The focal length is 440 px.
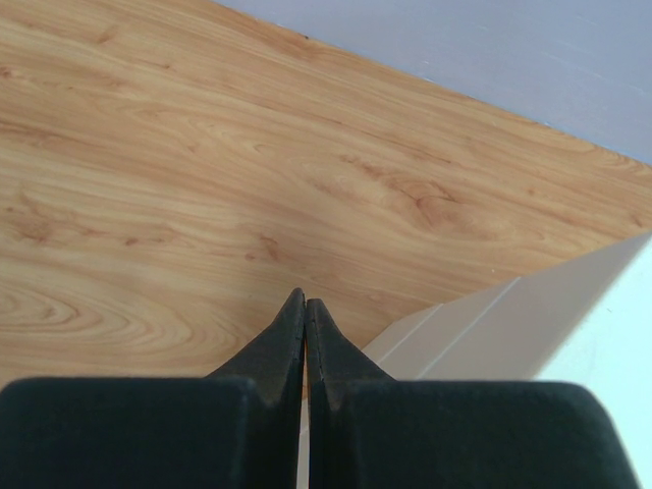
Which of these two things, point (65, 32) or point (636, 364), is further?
point (65, 32)

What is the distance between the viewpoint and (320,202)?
40.9 centimetres

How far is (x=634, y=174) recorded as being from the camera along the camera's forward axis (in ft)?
1.809

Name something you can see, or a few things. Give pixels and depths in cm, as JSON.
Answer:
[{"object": "cream box", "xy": [584, 345], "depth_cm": 14.7}]

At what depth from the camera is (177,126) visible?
1.277 ft

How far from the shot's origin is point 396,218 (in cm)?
42.8

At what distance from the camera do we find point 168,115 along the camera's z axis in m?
0.390

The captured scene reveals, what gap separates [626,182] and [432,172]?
0.268m

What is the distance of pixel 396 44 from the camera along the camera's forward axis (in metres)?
0.459

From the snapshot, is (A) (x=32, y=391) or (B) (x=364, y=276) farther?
(B) (x=364, y=276)

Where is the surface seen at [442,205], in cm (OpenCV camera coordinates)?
(11.7, -3.9, 45.0)

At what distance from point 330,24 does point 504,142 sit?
9.10 inches

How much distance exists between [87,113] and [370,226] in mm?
268

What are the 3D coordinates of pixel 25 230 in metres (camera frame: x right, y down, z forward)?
(-0.229, -0.010, 0.325)

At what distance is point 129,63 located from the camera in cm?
39.4

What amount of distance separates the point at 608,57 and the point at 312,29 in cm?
29.3

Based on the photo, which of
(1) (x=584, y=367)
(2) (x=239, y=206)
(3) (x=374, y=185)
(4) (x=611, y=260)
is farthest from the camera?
(3) (x=374, y=185)

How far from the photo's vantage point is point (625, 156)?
0.557 m
